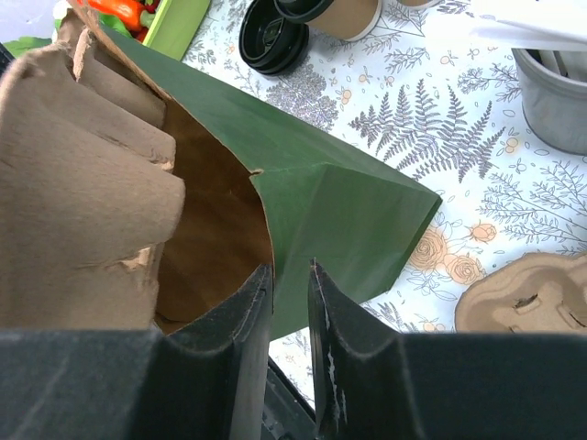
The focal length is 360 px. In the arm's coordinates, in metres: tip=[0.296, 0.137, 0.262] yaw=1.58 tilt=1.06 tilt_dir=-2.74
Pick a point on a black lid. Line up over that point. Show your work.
Black lid: at (271, 41)
Spot straight below the gripper: (437, 258)
Error right in the picture ≈ -0.173 m
Error up in the picture ≈ 0.258 m
Picture right, in the arm's axes = (cos(yaw), sin(yaw)) = (cos(1.58), sin(1.58)) = (-0.009, 1.000)
Picture up, in the arm's axes = (-sin(yaw), cos(yaw)) = (-1.000, -0.009)
Move = error right × picture right + error up × picture up = -0.173 × (-0.009, 1.000) + 0.258 × (-1.000, -0.009) = (-0.256, -0.175) m
Target = tip + move = (0.296, 0.137) + (-0.256, -0.175) = (0.040, -0.038) m
Distance to move = √((-0.256)² + (-0.175)²) = 0.310 m
Already lined up (within 0.02 m)? 0.310 ≥ 0.02, so no
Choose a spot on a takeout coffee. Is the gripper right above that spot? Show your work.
Takeout coffee: at (347, 20)
Spot straight below the gripper: (437, 258)
Error right in the picture ≈ -0.068 m
Error up in the picture ≈ 0.240 m
Picture right, in the arm's axes = (cos(yaw), sin(yaw)) = (cos(1.58), sin(1.58)) = (-0.009, 1.000)
Picture up, in the arm's axes = (-sin(yaw), cos(yaw)) = (-1.000, -0.009)
Move = error right × picture right + error up × picture up = -0.068 × (-0.009, 1.000) + 0.240 × (-1.000, -0.009) = (-0.239, -0.070) m
Target = tip + move = (0.296, 0.137) + (-0.239, -0.070) = (0.057, 0.067) m
Distance to move = √((-0.239)² + (-0.070)²) = 0.249 m
Lined up (within 0.02 m)? 0.249 ≥ 0.02, so no
